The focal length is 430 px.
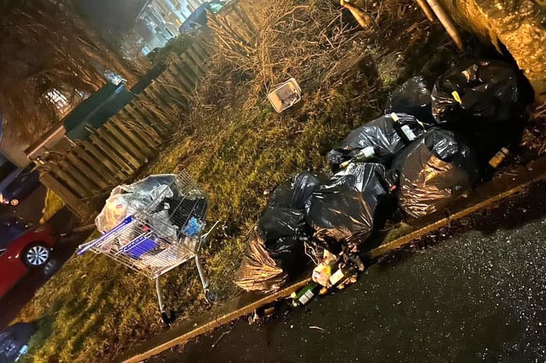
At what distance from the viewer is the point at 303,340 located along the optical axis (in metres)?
3.53

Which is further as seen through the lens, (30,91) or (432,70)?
(30,91)

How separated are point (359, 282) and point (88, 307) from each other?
4.09m

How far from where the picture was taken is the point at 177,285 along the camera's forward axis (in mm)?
4973

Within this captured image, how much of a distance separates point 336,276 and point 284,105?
109 inches

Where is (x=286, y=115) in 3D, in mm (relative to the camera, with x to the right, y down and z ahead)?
(174, -860, 5562)

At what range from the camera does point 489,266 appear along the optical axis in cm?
289

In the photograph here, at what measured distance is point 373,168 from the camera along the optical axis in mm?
3531

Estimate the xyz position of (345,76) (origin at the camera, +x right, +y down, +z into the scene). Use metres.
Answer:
(0.87, -1.27, 5.19)

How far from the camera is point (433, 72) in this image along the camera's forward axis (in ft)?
13.7

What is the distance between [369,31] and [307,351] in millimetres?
3908

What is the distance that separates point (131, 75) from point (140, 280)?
7906 millimetres

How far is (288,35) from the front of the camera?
6.27 m

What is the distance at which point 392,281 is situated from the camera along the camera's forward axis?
331 centimetres

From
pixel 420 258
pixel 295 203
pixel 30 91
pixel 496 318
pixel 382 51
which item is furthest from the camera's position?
pixel 30 91

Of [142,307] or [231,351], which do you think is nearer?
[231,351]

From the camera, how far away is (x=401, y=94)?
402cm

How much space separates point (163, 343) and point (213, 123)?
381cm

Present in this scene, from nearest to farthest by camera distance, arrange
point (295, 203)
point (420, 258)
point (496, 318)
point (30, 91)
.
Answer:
point (496, 318) < point (420, 258) < point (295, 203) < point (30, 91)

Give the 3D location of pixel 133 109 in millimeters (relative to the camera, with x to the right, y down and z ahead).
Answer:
(-2721, -1414, 8406)

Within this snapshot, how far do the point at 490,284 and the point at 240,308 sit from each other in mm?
2194

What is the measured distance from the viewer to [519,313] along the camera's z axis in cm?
260
